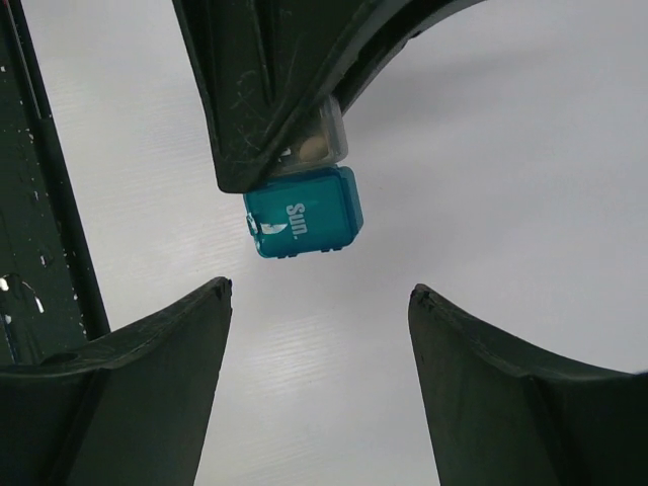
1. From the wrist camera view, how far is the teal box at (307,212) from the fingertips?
roughly 30 mm
